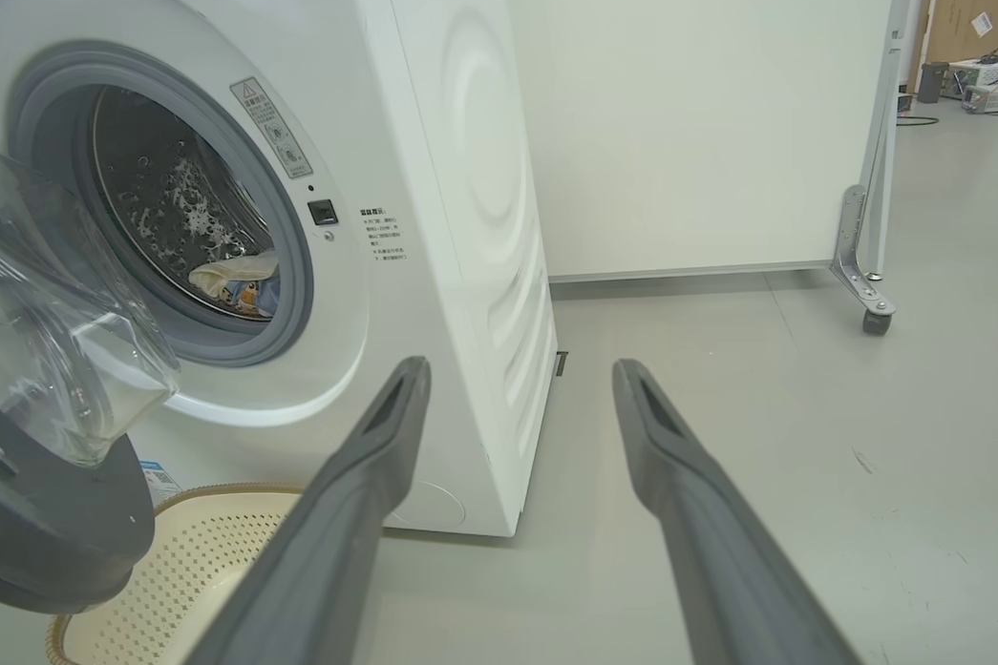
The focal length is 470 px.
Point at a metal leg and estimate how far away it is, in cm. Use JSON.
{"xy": [879, 308], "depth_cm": 78.6}
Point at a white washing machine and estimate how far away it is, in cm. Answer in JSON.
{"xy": [259, 120], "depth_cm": 35.1}
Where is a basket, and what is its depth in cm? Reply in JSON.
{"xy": [136, 635], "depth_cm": 50.3}
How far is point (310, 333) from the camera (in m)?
0.465
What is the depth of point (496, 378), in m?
0.525
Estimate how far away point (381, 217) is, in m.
0.358
